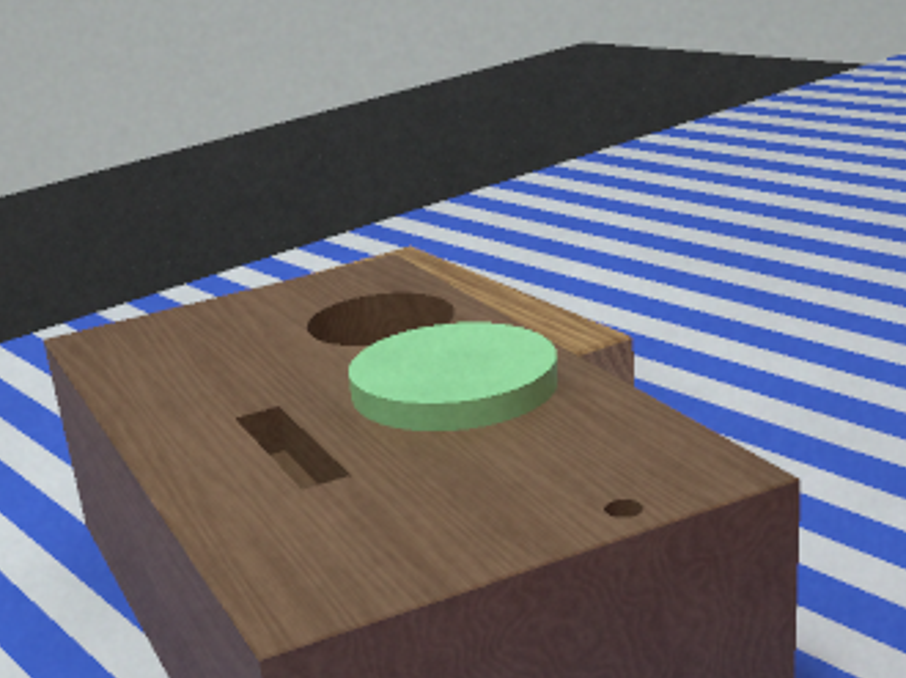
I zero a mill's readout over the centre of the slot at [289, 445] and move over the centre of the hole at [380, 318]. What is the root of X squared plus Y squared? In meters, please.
0.09m

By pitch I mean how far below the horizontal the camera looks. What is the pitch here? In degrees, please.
21 deg

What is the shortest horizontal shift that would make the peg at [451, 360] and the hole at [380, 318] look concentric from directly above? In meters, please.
0.06m

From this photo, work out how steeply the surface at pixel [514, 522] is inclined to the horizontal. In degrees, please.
0 deg

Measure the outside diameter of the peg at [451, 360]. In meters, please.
0.05m

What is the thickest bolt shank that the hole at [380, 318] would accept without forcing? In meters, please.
0.04m

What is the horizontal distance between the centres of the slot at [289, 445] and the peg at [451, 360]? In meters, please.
0.05m

